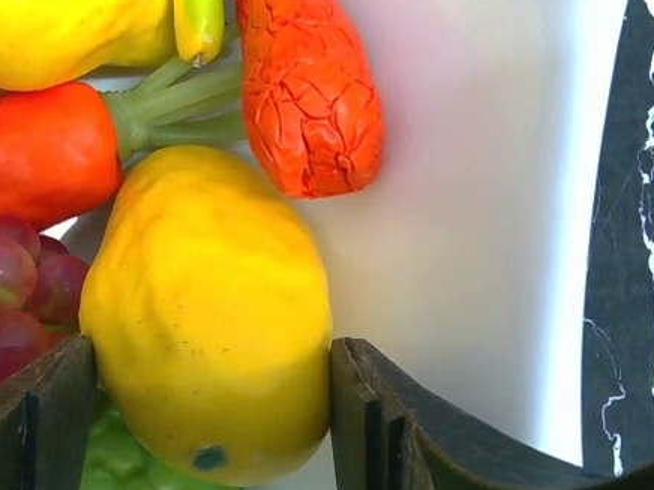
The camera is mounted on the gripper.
### To pick up the yellow fruit near (207, 316), how wide is it across?
around 0.057 metres

### How far into the scene is the yellow fruit near (207, 316), counting from the camera?
around 0.136 metres

